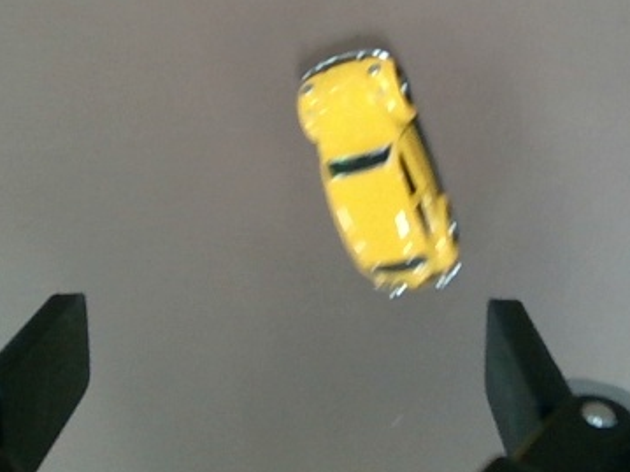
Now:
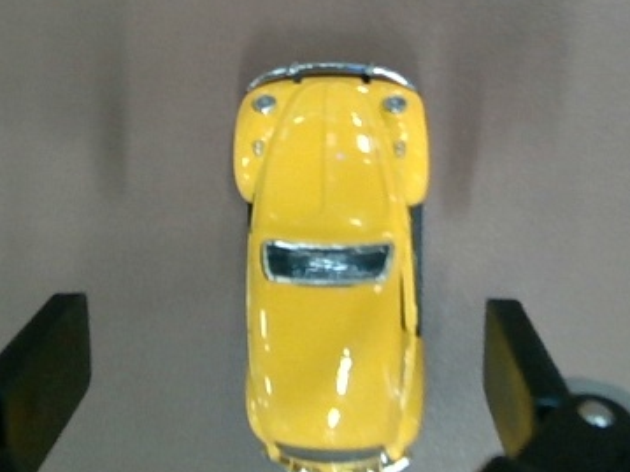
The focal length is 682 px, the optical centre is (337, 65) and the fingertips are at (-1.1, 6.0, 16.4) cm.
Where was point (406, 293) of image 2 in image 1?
[410, 168]
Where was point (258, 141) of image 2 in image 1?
[312, 109]
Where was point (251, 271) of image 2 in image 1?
[324, 178]
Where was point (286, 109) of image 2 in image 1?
[321, 88]
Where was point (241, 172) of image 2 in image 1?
[307, 129]
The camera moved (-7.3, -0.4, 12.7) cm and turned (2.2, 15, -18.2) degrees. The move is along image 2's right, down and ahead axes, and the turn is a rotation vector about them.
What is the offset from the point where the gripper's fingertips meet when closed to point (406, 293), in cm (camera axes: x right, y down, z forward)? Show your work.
In image 1: (410, 168)
Lens distortion: small
Without the rotation = (410, 168) rotated by (-2.2, -15, 18.2) degrees = (192, 186)
Disparity in x = 192 − 406 = -214 px
Pixels from centre = 192 − 337 = -145 px
Depth = (focal length × move right − pixels from centre × move ahead) / disparity = (682 × (-7.3) − (-145) × 12.7) / (-214) = (-4978.6 − (-1841.5)) / (-214) = -3137.1 / (-214) = 14.7 cm
Right of the camera = (x − centre x) × depth / focal length = (406 − 337) × 14.7 / 682 = 1.5 cm
Down from the camera = (y − centre y) × depth / focal length = (293 − 65) × 14.7 / 682 = 4.9 cm
From the fingertips = (right, down, depth) − fingertips = (1.5, 4.9, 14.7) − (-1.1, 6.0, 16.4) = (2.6, -1.1, -1.7) cm
Between the fingers? maybe
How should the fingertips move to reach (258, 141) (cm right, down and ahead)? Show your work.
In image 1: (312, 109)
Lens distortion: small
Without the rotation = (312, 109) rotated by (-2.2, -15, 18.2) degrees = (112, 98)
Disparity in x = 112 − 258 = -146 px
Pixels from centre = 112 − 337 = -225 px
Depth = (focal length × move right − pixels from centre × move ahead) / disparity = (682 × (-7.3) − (-225) × 12.7) / (-146) = (-4978.6 − (-2857.5)) / (-146) = -2121.1 / (-146) = 14.5 cm
Right of the camera = (x − centre x) × depth / focal length = (258 − 337) × 14.5 / 682 = -1.7 cm
Down from the camera = (y − centre y) × depth / focal length = (141 − 65) × 14.5 / 682 = 1.6 cm
From the fingertips = (right, down, depth) − fingertips = (-1.7, 1.6, 14.5) − (-1.1, 6.0, 16.4) = (-0.6, -4.4, -1.9) cm
Between the fingers? no
